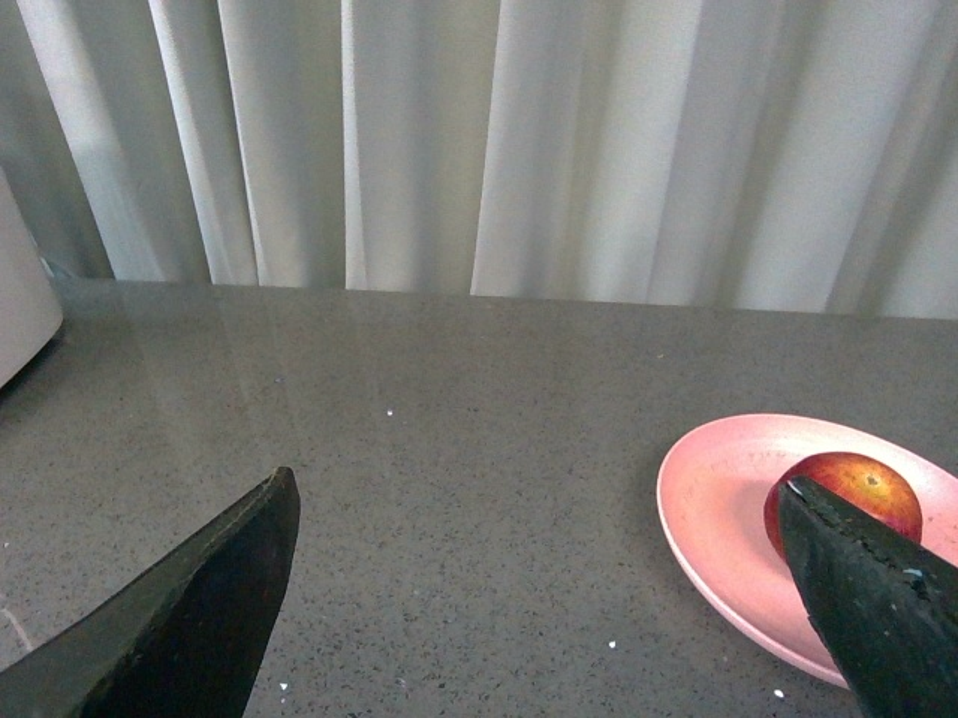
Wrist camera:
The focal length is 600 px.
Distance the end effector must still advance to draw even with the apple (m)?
0.184 meters
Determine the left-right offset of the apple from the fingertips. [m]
right 0.218 meters
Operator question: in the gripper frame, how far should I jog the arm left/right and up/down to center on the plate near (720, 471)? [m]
right 0.176 meters / down 0.225 meters
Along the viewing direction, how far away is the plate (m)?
0.453 meters
